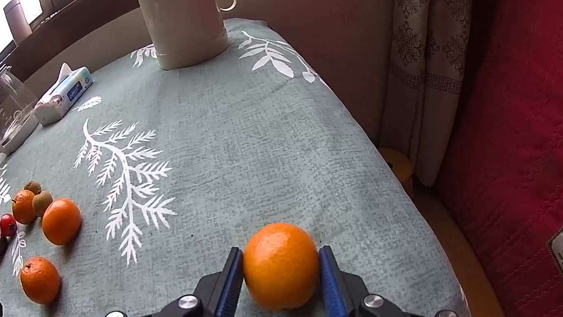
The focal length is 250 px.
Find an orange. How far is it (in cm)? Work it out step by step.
Location: (282, 262)
Edge pixels: (243, 271), (318, 261)
Span in the image = √((318 - 243)² + (271 - 261)²) = 76 px
True span ≈ 3.3 cm
Depth = focal length × true span / span in the image = 250 × 3.3 / 76 = 10.9 cm
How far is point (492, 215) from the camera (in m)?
0.639
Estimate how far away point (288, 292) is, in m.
0.099
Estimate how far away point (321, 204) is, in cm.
15.1
